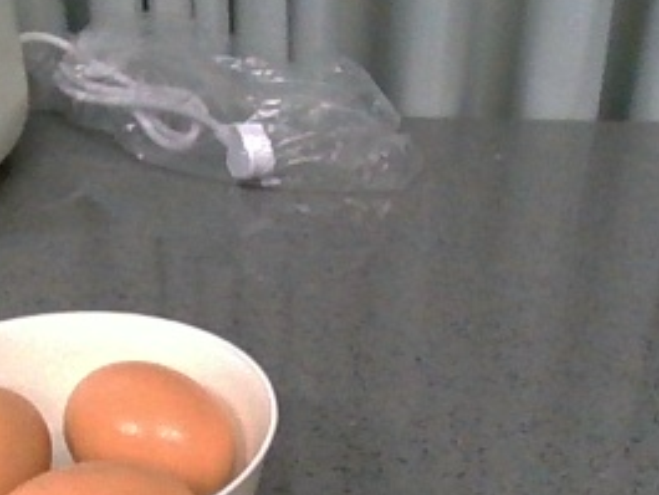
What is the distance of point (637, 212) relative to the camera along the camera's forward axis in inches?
21.96

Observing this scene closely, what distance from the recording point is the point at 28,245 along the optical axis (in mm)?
491

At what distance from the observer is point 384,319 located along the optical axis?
0.427 meters

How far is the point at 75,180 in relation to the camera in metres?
0.583

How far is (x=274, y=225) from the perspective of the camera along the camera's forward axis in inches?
20.71

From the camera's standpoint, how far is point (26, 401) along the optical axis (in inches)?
11.44

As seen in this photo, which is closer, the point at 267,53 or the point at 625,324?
the point at 625,324

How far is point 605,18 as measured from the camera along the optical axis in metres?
0.707

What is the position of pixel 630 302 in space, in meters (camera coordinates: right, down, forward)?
(0.136, 0.025, 0.449)

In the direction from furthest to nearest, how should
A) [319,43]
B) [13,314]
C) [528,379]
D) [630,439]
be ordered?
[319,43] → [13,314] → [528,379] → [630,439]

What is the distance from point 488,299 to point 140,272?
0.162 meters

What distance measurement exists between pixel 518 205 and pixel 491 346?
0.172 meters

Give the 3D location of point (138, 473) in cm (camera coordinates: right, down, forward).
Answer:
(-4.9, 5.8, 24.6)

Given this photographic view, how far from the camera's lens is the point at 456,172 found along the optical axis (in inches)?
24.02

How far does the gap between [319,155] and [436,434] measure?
0.847 ft

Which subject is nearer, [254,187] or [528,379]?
[528,379]

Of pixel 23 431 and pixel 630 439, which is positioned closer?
pixel 23 431

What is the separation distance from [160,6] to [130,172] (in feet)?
0.465

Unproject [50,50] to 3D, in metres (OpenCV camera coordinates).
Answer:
(-0.184, -0.128, 0.674)

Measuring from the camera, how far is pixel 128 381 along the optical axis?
0.287m

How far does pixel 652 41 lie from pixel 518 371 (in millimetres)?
413

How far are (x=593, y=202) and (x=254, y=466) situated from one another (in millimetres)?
373

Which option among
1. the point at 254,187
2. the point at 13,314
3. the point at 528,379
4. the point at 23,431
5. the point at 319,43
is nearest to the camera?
the point at 23,431
